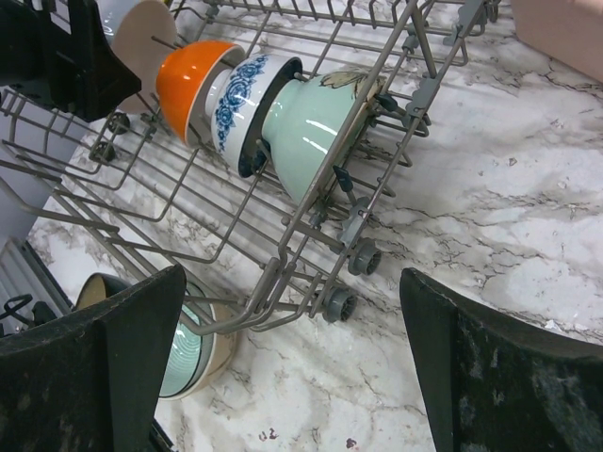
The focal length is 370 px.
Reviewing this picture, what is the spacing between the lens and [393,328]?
32.2cm

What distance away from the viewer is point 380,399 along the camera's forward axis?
0.312 metres

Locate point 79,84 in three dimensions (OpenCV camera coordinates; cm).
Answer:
(-18.9, -12.2, 30.7)

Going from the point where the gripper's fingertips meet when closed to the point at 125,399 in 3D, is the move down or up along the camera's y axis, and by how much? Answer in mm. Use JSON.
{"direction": "down", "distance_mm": 28}

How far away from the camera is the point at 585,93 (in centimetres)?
29.6

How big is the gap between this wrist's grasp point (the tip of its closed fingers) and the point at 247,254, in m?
0.244

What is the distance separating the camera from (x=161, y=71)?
360 millimetres

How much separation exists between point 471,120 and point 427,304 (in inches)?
10.88

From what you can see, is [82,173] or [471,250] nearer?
[471,250]

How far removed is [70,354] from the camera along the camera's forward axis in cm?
7.8

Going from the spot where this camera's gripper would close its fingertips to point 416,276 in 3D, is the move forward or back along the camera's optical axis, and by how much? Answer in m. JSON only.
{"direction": "back", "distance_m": 0.020}

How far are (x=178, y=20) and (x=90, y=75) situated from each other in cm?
32.3

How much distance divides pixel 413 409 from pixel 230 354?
0.174 metres

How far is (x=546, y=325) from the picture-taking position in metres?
0.270

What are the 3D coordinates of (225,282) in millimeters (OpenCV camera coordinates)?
(-90, 61, 422)

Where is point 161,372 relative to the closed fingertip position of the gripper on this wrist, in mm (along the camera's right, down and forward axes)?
(-44, 30, -22)

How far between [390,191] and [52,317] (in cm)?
54.9

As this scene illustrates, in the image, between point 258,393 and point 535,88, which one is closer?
point 535,88

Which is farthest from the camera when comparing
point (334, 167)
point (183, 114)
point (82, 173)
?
point (82, 173)

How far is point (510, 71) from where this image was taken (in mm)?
328

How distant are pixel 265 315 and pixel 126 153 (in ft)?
1.477

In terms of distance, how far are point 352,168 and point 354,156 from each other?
0.49 inches

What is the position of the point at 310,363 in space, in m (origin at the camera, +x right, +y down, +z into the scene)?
(0.006, 0.128, 0.349)

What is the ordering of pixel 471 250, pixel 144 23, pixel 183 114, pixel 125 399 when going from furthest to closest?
pixel 144 23 > pixel 183 114 > pixel 471 250 > pixel 125 399

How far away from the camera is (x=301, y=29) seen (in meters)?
0.464

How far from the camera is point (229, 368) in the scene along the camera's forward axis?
0.391 meters

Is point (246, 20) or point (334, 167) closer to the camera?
point (334, 167)
